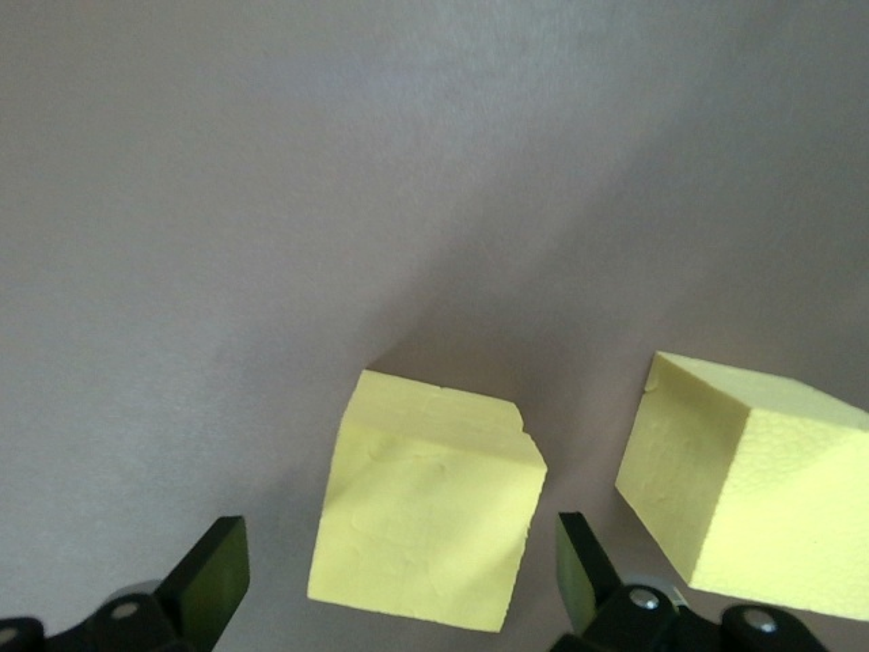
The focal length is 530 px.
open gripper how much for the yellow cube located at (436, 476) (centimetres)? roughly 5.7 cm
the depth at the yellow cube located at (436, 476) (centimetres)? roughly 14.4 cm
